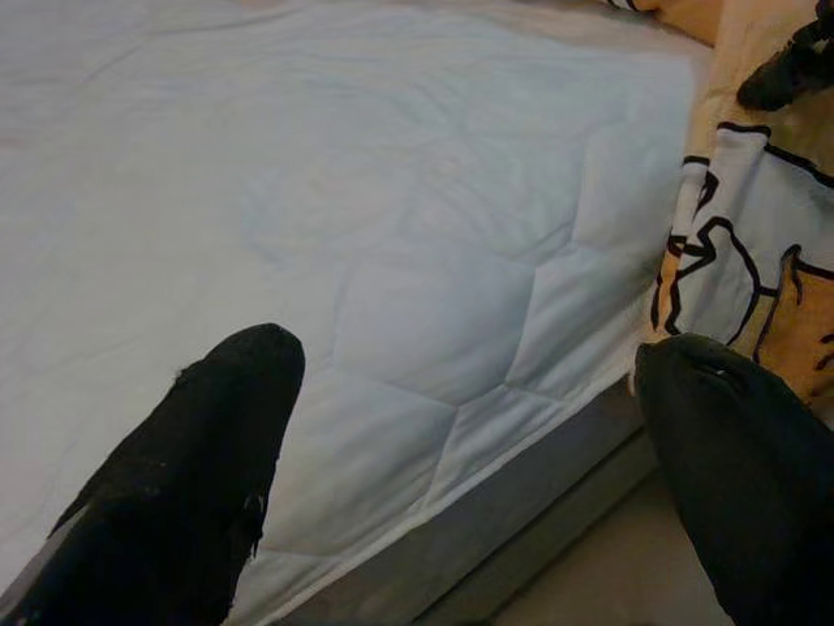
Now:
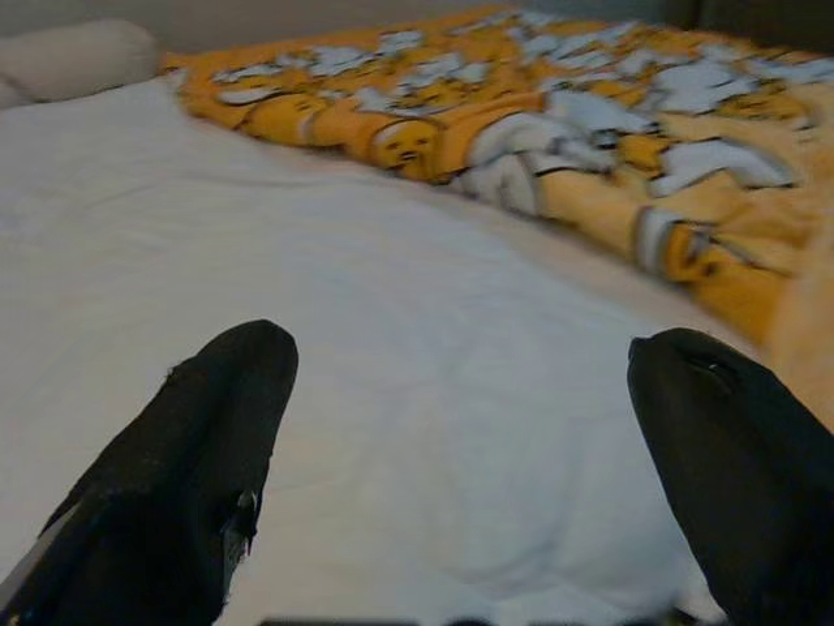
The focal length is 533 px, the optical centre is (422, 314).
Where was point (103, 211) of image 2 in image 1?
[100, 84]
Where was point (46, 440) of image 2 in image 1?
[151, 250]
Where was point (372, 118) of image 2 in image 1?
out of view
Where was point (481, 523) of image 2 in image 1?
[514, 220]
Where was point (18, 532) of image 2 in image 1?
[165, 305]
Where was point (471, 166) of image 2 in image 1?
out of view
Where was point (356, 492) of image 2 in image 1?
[412, 222]
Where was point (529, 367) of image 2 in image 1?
[528, 108]
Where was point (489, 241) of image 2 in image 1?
[470, 21]
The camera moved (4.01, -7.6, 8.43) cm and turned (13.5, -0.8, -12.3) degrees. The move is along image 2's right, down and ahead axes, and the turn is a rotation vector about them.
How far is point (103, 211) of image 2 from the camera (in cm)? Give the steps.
In image 1: (100, 84)
Lens distortion: small
With the camera's turn undone = (100, 84) rotated by (-13.5, 0.8, 12.3) degrees = (174, 166)
Shift in x = 174 - 103 = 71 px
Pixels from centre = 174 - 422 = -248 px
Depth = (focal length × move right - pixels from centre × move ahead) / shift = (533 × 4.01 - (-248) × 8.43) / 71 = (2137.33 - (-2090.64)) / 71 = 4227.97 / 71 = 59.5 cm
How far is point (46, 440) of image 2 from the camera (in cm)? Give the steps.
In image 1: (151, 250)
Lens distortion: small
With the camera's turn undone = (151, 250) rotated by (-13.5, 0.8, 12.3) degrees = (170, 321)
Shift in x = 170 - 46 = 124 px
Pixels from centre = 170 - 422 = -252 px
Depth = (focal length × move right - pixels from centre × move ahead) / shift = (533 × 4.01 - (-252) × 8.43) / 124 = (2137.33 - (-2124.36)) / 124 = 4261.69 / 124 = 34.4 cm
